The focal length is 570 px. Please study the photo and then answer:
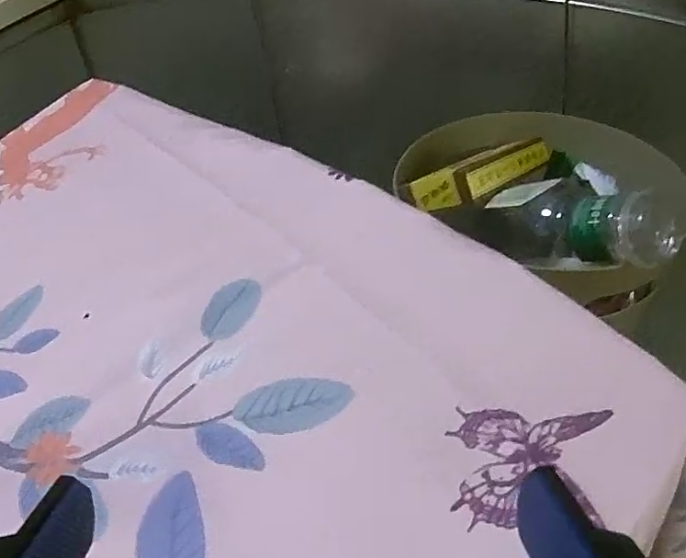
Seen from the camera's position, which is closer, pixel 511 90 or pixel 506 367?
pixel 506 367

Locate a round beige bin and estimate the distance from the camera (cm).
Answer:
[679,187], 36.2 cm

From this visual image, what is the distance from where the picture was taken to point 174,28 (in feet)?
2.473

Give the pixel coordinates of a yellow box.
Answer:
(477, 174)

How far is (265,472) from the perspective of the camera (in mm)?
212

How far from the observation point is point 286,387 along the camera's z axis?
0.780 ft

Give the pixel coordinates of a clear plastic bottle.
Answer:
(601, 229)

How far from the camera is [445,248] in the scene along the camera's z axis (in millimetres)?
288

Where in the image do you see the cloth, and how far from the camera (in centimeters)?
[298,289], 27.8 centimeters

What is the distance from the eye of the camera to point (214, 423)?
22.6 cm

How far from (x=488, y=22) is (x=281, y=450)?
1.689ft

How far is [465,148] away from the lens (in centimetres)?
46.8

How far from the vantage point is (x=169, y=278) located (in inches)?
11.58

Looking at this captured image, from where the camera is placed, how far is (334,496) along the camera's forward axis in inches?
8.04

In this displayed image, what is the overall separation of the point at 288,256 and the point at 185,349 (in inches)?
2.97

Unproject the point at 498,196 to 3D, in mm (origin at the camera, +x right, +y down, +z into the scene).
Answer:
(106, -57, 374)

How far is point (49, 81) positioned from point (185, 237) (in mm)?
709

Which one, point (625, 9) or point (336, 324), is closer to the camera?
point (336, 324)

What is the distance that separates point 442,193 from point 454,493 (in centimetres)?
22.8

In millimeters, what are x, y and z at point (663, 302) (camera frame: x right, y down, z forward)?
(407, 22, 633)

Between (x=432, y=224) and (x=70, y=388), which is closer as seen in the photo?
(x=70, y=388)
